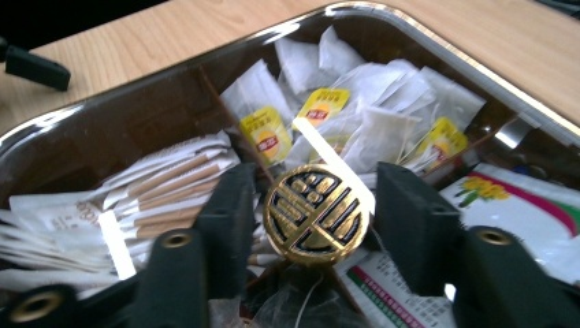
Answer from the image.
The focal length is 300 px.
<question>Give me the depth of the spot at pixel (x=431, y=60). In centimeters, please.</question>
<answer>17.6 cm</answer>
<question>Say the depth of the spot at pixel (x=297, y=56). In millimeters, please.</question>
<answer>189 mm</answer>
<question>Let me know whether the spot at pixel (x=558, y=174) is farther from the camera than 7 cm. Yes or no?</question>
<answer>Yes</answer>
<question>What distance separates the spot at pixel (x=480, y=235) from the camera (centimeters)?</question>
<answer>6.5 cm</answer>
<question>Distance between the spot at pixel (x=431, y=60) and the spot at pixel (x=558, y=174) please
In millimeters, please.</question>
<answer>87 mm</answer>
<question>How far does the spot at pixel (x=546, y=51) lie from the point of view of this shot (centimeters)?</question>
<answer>25.2 cm</answer>
